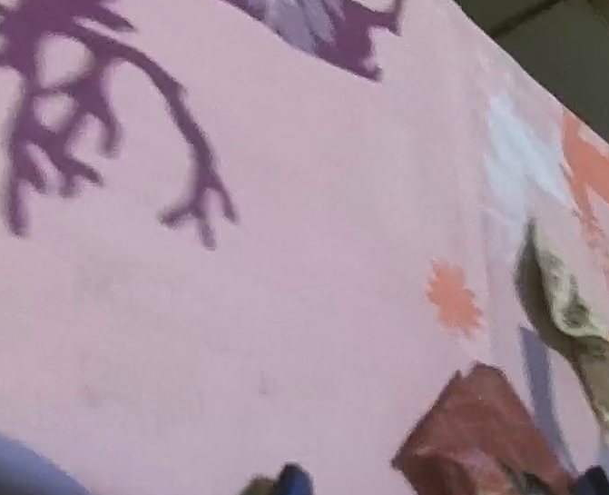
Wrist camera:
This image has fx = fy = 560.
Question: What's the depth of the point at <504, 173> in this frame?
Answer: 11.3 inches.

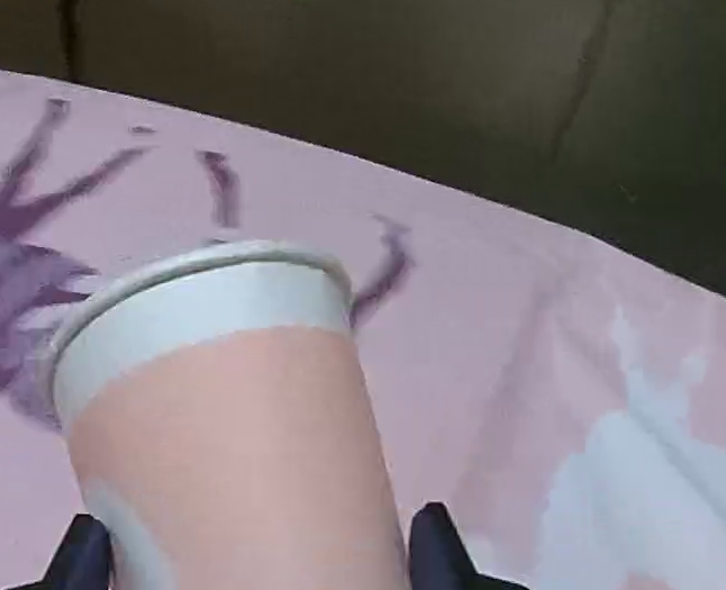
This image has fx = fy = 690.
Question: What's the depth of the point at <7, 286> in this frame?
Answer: 7.9 inches.

